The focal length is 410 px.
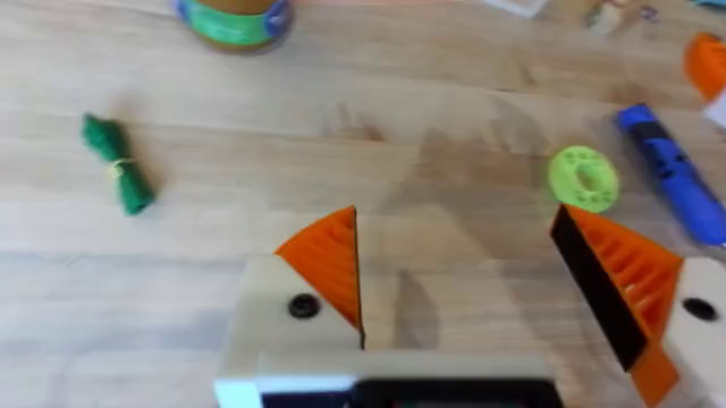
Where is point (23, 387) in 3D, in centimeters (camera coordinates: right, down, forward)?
(-27.8, 14.8, 34.1)

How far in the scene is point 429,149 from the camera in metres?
0.509

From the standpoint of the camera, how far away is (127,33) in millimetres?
458

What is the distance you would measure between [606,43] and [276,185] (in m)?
0.598

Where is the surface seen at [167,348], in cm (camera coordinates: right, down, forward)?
(-17.4, 12.7, 37.2)

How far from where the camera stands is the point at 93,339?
361 mm

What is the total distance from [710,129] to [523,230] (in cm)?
42.5

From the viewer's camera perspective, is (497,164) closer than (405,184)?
No

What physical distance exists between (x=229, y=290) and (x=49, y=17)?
0.351 m

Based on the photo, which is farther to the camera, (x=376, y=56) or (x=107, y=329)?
(x=376, y=56)

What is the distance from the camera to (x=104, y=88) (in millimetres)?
429

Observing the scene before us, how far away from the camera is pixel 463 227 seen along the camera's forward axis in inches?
19.01

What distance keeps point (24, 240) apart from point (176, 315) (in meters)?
0.148

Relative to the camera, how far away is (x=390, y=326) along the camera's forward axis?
16.73 inches

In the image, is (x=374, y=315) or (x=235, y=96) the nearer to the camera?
(x=374, y=315)

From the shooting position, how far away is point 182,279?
391 millimetres

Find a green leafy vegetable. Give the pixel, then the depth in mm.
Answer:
(119, 164), 392 mm

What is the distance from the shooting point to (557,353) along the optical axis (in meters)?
0.459
